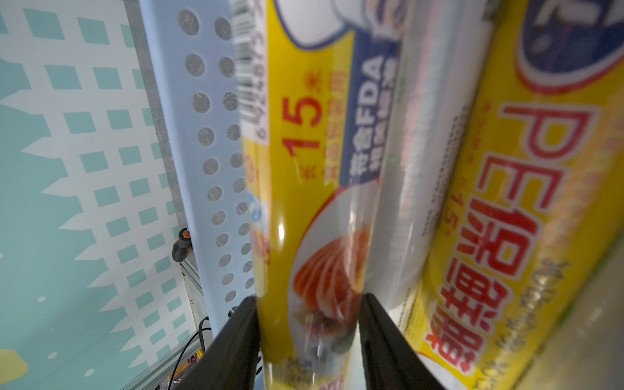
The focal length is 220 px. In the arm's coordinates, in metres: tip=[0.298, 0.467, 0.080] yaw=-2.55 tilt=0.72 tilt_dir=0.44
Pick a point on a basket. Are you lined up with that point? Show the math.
Basket: pixel (202, 161)
Going straight down, the gripper lands at: (308, 314)
Error right in the image: about -0.071 m
Error up in the image: about 0.052 m
Image right, in the arm's axes = (cos(yaw), sin(yaw)) = (cos(-2.55), sin(-2.55)) = (-0.830, -0.558)
Image up, in the arm's axes = (-sin(yaw), cos(yaw)) = (0.558, -0.830)
Move = error right * image right + error up * image up = -0.071 * (-0.830, -0.558) + 0.052 * (0.558, -0.830) = (0.088, -0.004) m
New position = tip + move = (0.298, 0.467) + (0.088, -0.004) = (0.386, 0.463) m
Length of the move = sqrt(0.088^2 + (-0.004)^2) = 0.088 m
Lined up (within 0.02 m)? 0.088 >= 0.02, so no
